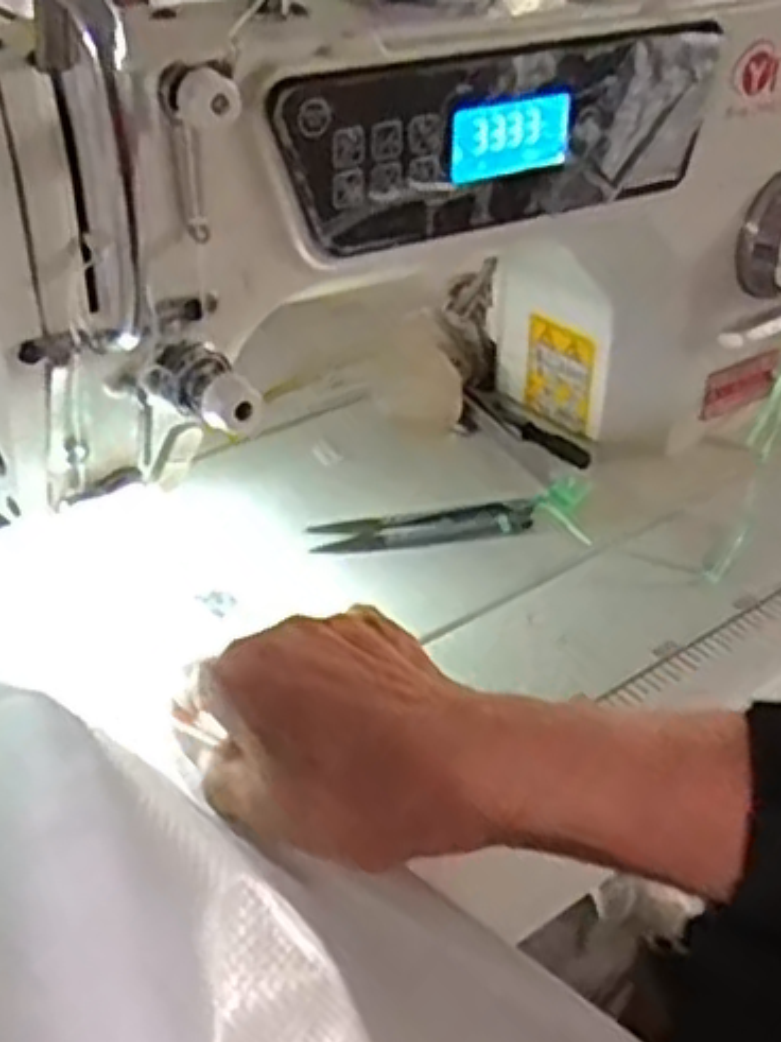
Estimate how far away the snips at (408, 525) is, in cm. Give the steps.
Endpoints: (310, 534), (537, 506)
True size: about 10.3 cm
Size in the image = sqrt((537 - 310)^2 + (534 - 506)^2) = 229 px
Focal length: about 1220 px
Depth = focal length * true size / size in the image = 1220 * 10.3 / 229 = 54.9 cm
